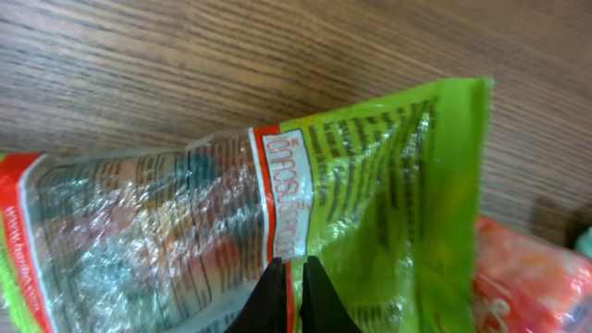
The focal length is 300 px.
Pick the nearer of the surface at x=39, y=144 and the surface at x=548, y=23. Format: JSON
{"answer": "surface at x=39, y=144"}

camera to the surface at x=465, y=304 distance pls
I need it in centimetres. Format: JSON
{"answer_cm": 11.2}

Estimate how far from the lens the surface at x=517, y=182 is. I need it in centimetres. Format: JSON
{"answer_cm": 15.2}

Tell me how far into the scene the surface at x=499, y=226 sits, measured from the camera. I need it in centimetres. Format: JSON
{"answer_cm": 12.3}

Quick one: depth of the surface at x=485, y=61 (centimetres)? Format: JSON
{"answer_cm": 13.5}

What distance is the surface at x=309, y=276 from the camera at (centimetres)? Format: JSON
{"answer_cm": 7.8}

